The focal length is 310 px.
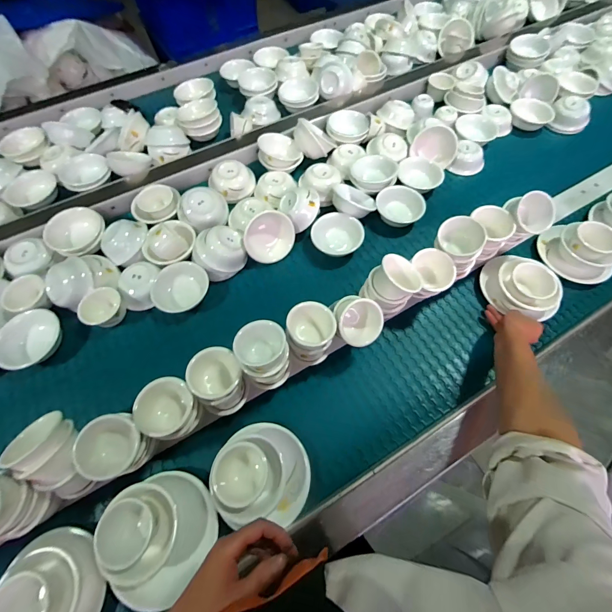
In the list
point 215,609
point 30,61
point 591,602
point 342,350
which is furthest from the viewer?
point 30,61

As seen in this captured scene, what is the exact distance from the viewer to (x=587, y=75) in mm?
827

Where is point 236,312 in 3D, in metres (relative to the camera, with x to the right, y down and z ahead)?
(-0.142, 0.009, 0.633)

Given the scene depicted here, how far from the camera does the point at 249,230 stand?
631 mm

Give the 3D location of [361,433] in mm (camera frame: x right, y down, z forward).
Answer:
(95, 216, 552)

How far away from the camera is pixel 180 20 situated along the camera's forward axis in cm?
111.9

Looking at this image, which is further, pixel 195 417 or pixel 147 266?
pixel 147 266

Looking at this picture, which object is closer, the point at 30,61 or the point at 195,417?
the point at 195,417

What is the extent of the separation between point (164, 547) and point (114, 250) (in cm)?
53.6

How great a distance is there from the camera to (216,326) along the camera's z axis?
619 millimetres

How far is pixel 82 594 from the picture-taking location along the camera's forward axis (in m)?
0.453

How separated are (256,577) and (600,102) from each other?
4.544 ft

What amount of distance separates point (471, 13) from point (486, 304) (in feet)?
3.394

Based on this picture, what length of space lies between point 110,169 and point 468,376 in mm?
933

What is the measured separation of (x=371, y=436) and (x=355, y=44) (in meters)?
1.082

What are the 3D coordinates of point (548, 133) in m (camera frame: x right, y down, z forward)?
(0.678, -0.487, 0.833)

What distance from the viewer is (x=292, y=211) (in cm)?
65.8

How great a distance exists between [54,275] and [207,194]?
1.093 feet

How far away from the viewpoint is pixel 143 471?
20.62 inches

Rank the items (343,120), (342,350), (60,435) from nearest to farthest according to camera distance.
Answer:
(60,435)
(342,350)
(343,120)

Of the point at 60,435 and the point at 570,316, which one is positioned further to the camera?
the point at 570,316

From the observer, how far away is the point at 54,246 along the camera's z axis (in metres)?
0.660

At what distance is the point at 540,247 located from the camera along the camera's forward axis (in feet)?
2.225
